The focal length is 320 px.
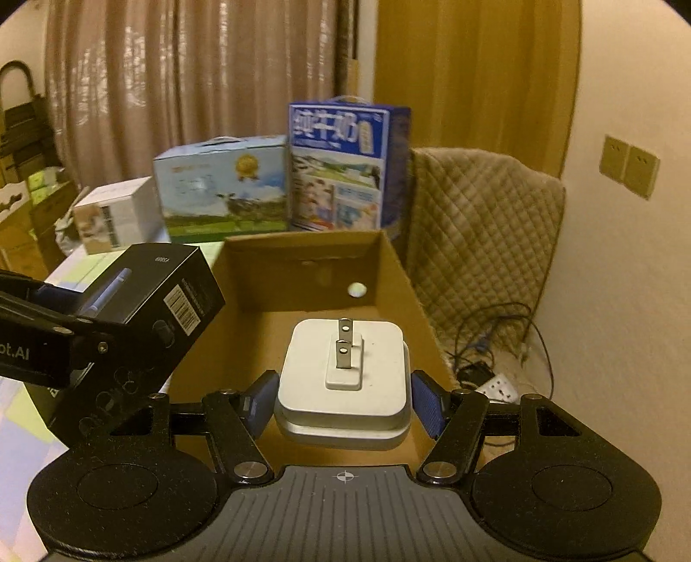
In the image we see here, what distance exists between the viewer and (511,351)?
2.788 feet

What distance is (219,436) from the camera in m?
0.068

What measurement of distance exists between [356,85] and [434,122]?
39.2 cm

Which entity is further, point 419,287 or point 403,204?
point 419,287

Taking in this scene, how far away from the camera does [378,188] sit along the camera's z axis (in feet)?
1.782

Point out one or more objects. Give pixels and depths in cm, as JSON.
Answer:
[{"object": "empty cardboard box", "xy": [311, 263], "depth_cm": 42.9}, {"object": "white plug", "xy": [343, 381], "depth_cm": 11.8}]

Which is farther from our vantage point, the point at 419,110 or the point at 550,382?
the point at 550,382

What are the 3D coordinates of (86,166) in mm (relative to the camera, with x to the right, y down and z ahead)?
(-1495, -772, 1308)

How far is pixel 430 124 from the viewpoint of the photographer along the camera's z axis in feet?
1.975

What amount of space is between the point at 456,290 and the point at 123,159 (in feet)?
5.792

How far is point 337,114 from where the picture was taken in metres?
0.505

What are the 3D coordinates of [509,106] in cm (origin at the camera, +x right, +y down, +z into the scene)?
(37.0, -43.2, 56.0)

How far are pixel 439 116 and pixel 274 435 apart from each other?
0.660 meters

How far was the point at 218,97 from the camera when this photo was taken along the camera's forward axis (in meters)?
1.214

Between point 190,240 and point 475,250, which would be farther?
point 475,250

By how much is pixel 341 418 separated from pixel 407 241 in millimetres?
625

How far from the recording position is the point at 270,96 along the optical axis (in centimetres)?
123.6

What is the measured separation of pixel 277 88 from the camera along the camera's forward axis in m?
1.206
